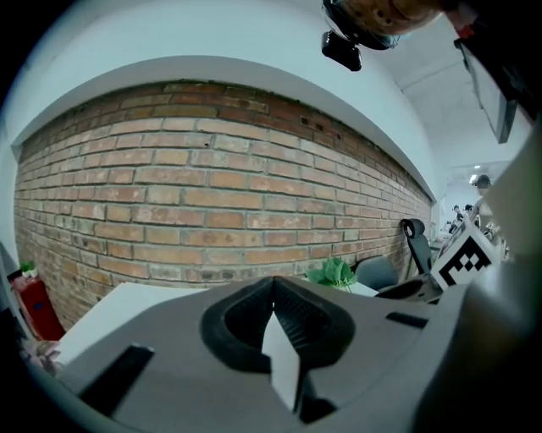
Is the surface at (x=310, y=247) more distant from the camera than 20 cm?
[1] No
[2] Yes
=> [2]
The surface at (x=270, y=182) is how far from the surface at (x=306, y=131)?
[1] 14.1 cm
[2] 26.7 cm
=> [2]
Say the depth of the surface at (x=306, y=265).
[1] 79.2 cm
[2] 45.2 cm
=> [2]
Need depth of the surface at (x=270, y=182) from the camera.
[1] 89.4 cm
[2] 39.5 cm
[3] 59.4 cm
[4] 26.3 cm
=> [2]
